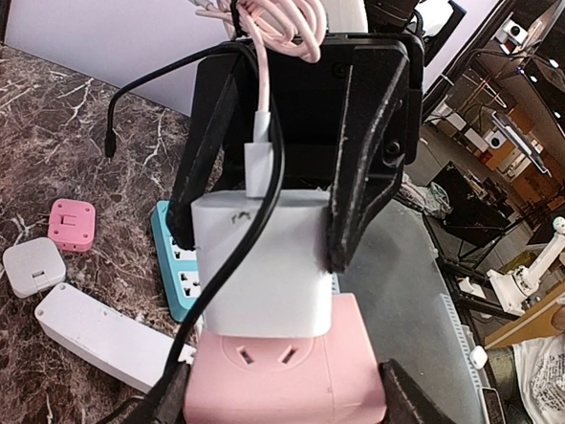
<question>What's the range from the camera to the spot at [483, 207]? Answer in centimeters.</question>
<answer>303 cm</answer>
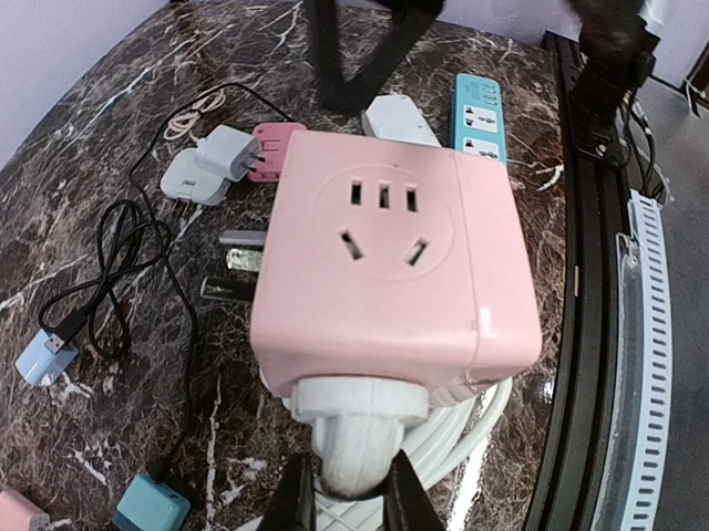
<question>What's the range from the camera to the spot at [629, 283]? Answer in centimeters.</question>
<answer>28 cm</answer>
